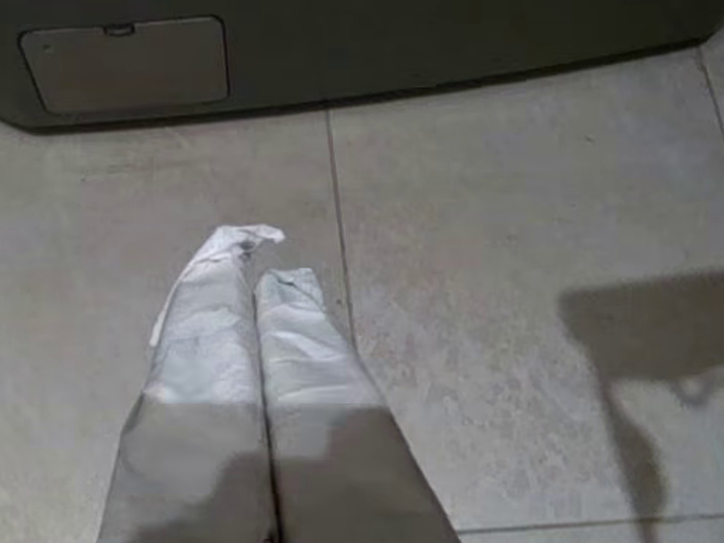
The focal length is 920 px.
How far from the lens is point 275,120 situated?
0.839 metres

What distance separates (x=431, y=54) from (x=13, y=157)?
37.5 cm

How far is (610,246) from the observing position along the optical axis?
814 millimetres

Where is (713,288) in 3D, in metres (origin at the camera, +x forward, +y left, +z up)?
(0.804, -0.269, -0.015)

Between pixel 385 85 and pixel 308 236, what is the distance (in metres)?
0.147

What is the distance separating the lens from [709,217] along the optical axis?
83.0 centimetres

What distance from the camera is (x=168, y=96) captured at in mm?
778

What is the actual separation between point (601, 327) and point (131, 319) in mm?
377

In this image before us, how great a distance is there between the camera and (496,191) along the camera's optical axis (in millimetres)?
828

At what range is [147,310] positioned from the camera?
759 millimetres

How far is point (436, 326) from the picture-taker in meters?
0.770

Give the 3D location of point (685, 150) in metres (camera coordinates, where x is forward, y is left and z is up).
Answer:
(0.856, -0.261, 0.101)

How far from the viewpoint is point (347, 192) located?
2.676ft

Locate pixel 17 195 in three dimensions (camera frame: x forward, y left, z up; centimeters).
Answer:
(78.8, 30.9, 7.1)

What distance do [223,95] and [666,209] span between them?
0.379m

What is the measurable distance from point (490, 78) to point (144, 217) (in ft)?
1.085

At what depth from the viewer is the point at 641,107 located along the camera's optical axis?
87.1 cm

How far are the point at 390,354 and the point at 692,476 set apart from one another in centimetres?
23.7
